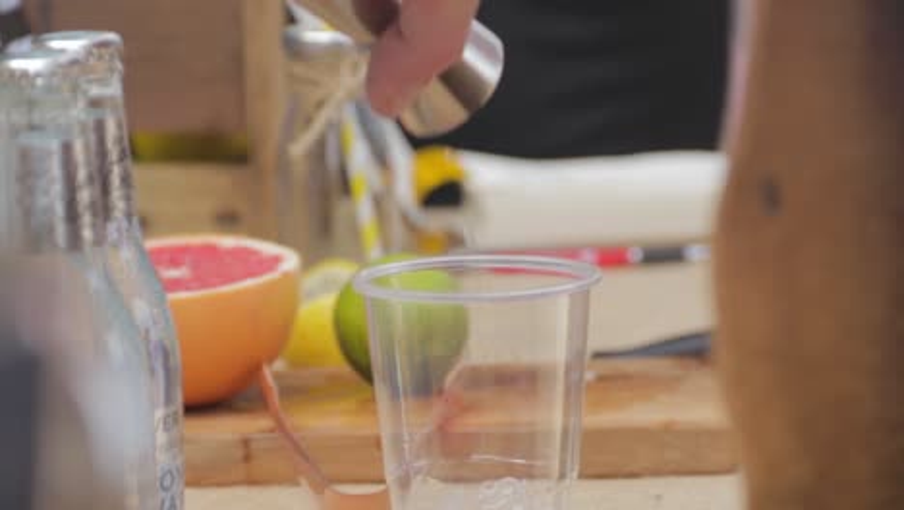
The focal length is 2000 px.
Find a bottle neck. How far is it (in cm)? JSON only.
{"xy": [111, 145], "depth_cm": 61.8}
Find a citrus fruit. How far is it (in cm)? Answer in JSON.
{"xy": [226, 308], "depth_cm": 93.6}
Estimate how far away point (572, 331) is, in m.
0.753
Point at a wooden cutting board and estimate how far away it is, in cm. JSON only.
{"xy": [352, 445], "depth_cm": 88.6}
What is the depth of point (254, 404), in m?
0.961
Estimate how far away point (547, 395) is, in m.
0.758
